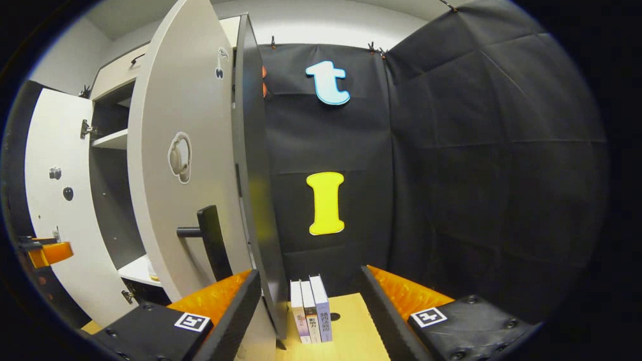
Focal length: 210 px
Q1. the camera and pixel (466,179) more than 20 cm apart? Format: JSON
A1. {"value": true}

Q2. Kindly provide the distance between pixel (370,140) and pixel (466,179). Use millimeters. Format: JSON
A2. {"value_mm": 518}

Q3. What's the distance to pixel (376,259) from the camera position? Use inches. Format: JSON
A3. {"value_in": 40.1}

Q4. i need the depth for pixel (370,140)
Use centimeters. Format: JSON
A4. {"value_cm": 98.4}

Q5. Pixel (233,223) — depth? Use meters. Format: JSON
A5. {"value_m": 0.292}

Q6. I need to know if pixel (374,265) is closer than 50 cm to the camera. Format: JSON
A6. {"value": false}

